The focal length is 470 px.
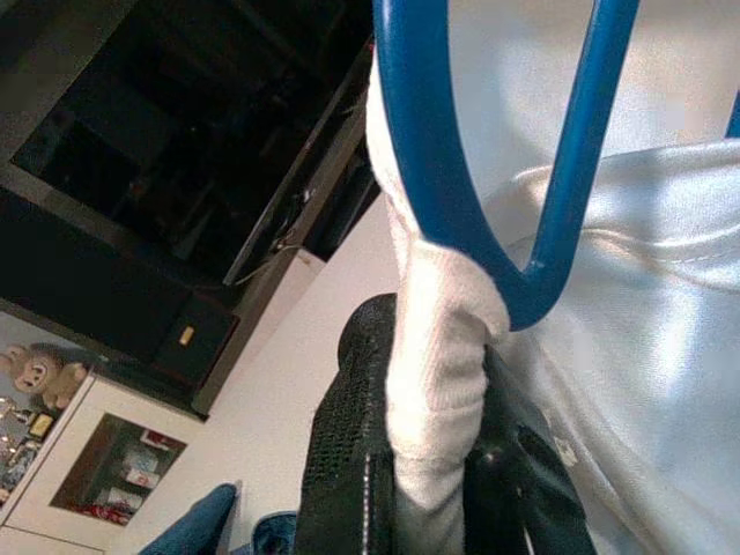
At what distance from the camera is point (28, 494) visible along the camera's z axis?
1.048 meters

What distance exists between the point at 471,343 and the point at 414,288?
0.40 inches

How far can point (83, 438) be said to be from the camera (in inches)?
43.14

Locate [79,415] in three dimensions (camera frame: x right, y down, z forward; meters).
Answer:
(-0.686, 0.326, 1.090)

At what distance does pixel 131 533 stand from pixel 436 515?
957 millimetres

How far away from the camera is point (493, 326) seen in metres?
0.062

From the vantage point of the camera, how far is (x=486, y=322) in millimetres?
61

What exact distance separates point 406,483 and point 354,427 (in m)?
0.010

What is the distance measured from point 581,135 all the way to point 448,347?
0.048m

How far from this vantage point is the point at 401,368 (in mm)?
58

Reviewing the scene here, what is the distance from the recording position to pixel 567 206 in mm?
80

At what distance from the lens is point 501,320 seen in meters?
0.063

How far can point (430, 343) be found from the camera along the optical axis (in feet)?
0.185

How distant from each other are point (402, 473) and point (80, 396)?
127.6 cm

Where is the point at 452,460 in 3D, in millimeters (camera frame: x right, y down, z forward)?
(9, 22, 56)

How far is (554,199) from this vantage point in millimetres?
80

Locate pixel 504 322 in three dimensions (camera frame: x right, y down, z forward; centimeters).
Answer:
(1.8, 0.6, 6.4)
